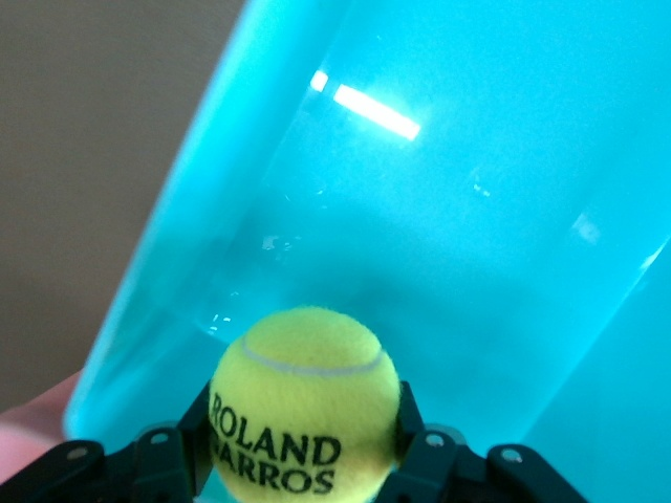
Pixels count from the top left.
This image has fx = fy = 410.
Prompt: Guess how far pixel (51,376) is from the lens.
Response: 24 centimetres

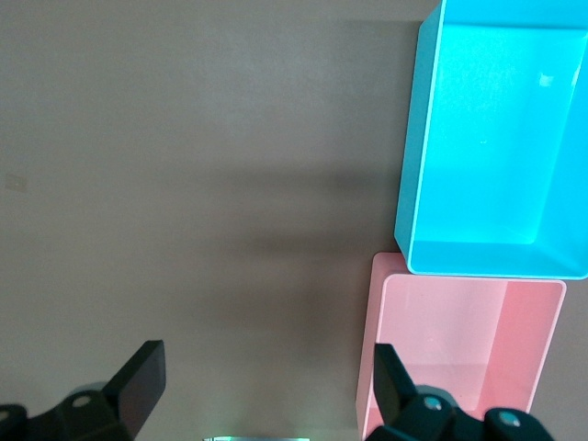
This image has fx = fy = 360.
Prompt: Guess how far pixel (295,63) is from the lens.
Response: 47 centimetres

